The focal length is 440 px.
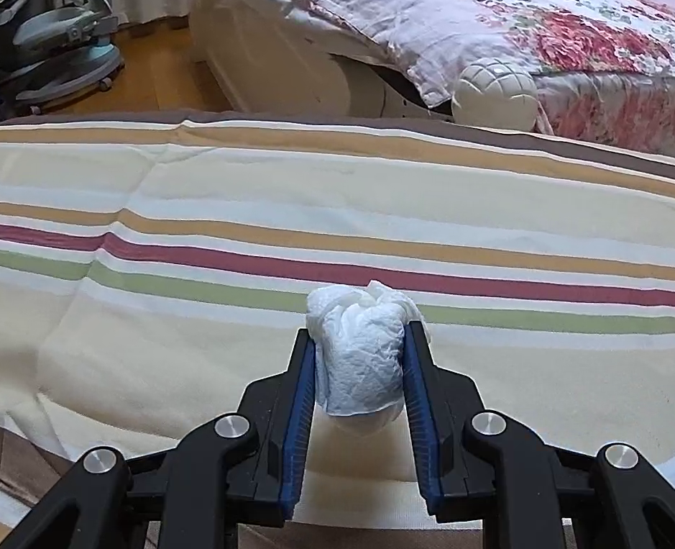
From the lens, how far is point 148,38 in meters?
2.181

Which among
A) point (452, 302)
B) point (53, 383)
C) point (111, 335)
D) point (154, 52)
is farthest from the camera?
point (154, 52)

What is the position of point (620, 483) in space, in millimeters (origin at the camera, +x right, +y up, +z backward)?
(45, -36, -55)

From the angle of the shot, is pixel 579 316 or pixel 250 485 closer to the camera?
pixel 250 485

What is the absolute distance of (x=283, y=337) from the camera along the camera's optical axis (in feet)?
0.624

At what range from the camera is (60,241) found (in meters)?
0.221

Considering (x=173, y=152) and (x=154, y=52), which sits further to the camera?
(x=154, y=52)

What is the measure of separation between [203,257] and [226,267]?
0.015 metres

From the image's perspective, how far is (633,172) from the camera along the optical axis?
0.290 metres

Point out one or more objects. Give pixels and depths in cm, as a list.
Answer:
- crumpled white tissue wad (358, 368): 11.3 cm
- striped cloth (209, 210): 24.2 cm

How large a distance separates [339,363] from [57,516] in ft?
0.254

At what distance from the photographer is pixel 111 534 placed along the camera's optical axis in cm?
5.4

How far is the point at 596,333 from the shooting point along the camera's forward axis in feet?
0.637

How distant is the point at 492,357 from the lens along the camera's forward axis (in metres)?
0.186

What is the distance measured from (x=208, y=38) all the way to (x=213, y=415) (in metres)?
1.911

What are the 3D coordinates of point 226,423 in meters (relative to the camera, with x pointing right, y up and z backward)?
(-0.021, -0.029, -0.079)

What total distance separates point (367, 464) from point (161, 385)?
8.9cm

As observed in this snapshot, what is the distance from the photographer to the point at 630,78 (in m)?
0.552
